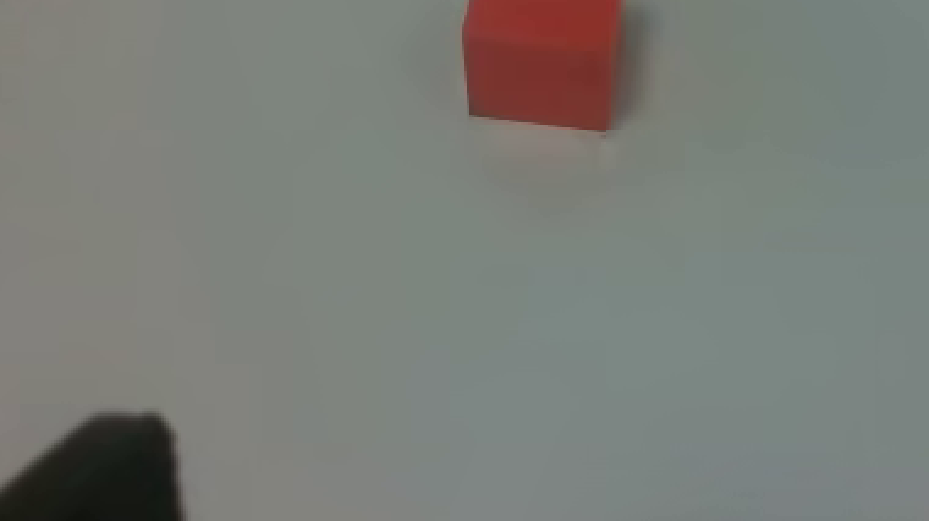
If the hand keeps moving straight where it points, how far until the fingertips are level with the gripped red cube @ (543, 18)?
Approximately 263 mm
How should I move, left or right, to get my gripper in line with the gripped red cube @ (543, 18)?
Left
